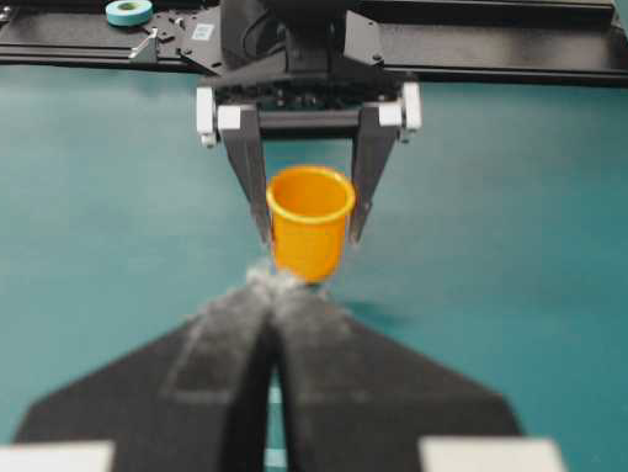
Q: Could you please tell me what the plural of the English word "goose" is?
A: It is "geese".
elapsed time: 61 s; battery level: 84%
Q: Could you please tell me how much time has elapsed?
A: The elapsed time is 61 seconds.
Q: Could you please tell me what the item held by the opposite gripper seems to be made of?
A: It seems to be made of plastic.
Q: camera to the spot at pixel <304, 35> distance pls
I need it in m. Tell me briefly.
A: About 0.474 m from the camera.
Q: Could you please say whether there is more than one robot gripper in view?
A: Yes, there is.
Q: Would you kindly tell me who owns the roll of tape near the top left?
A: Sorry, the photo can't show that.
